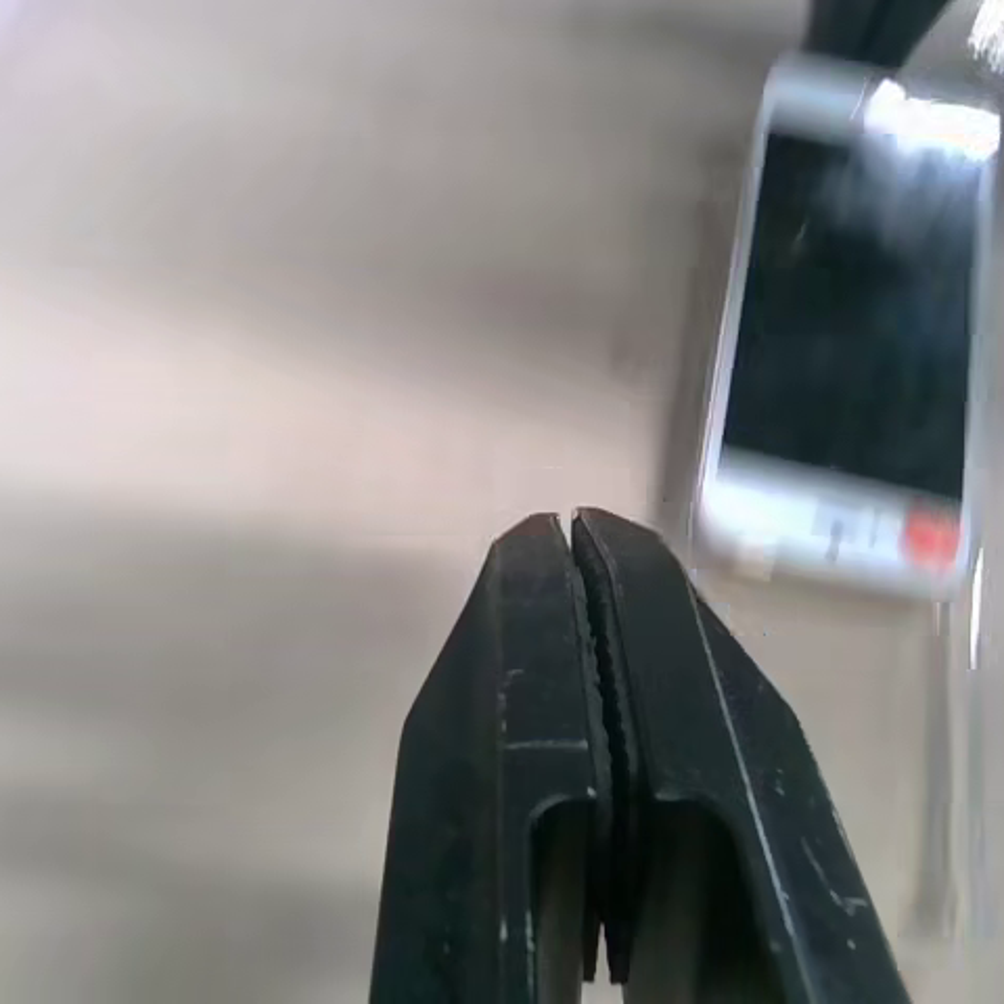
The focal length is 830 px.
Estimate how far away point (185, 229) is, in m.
0.17
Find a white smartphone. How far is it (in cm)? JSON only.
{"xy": [837, 459], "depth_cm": 16.2}
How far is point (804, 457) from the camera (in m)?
0.16
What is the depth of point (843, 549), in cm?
15.4
